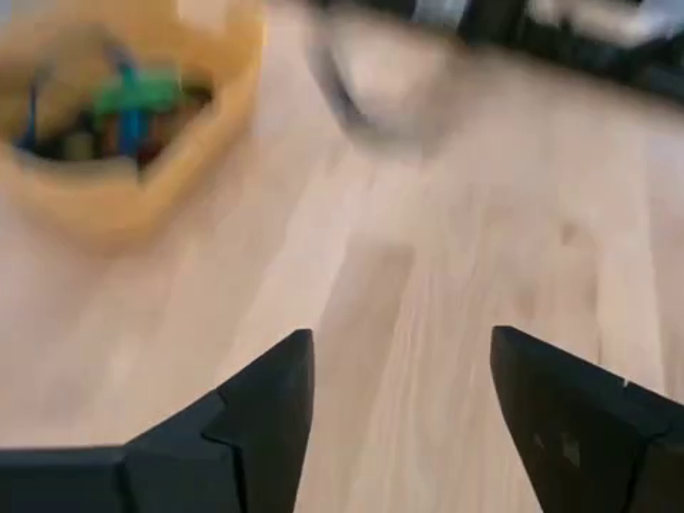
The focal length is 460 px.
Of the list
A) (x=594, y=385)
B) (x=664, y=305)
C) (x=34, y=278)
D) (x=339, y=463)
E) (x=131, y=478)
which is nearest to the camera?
(x=131, y=478)

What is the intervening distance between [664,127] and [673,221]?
127mm

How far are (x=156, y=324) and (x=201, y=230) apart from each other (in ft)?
0.242

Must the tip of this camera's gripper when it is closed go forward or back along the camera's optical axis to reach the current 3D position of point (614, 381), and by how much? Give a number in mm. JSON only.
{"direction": "back", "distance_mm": 36}

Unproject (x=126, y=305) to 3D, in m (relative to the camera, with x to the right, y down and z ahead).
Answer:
(-0.133, 0.030, 0.288)

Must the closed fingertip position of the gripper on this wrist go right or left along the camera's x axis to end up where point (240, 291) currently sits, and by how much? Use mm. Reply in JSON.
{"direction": "left", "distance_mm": 80}

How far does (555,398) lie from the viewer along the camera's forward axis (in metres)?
0.076

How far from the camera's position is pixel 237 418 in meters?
0.065

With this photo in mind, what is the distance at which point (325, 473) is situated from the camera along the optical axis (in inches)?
9.71

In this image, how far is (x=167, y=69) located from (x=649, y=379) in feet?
1.395

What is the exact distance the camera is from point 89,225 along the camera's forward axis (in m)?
0.293

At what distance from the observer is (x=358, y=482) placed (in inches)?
9.67

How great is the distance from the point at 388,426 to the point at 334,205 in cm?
16.4

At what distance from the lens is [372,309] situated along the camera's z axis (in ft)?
0.998

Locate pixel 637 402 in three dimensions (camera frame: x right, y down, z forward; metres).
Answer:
(0.043, 0.021, 0.066)

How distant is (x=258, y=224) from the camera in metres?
0.333

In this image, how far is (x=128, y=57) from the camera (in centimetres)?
36.5

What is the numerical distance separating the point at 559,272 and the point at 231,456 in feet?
1.084

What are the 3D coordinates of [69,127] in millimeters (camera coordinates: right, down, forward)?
(-198, -93, 340)

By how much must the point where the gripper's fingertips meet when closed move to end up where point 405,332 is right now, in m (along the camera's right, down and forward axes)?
(0.027, 0.029, 0.188)

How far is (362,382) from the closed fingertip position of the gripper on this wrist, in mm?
176

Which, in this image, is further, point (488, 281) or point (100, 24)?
point (100, 24)

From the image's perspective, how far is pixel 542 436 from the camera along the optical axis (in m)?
0.081

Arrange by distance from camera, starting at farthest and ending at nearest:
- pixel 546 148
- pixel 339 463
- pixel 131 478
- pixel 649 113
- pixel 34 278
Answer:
1. pixel 649 113
2. pixel 546 148
3. pixel 34 278
4. pixel 339 463
5. pixel 131 478

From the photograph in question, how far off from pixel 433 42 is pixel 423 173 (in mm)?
189

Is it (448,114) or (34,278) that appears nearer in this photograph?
(34,278)

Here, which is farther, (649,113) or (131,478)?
(649,113)
